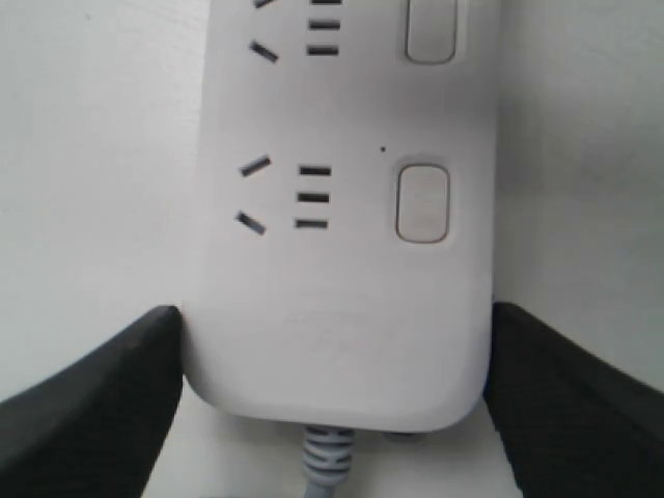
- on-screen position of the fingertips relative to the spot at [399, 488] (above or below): Above.
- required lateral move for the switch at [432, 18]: Right.
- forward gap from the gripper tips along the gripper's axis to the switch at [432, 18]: 1.1 inches.
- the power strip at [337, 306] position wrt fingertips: 0.0 inches right, 0.7 inches up and 0.1 inches back.
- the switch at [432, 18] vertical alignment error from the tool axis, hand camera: 3.0 inches up.
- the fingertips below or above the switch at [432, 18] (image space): Below.
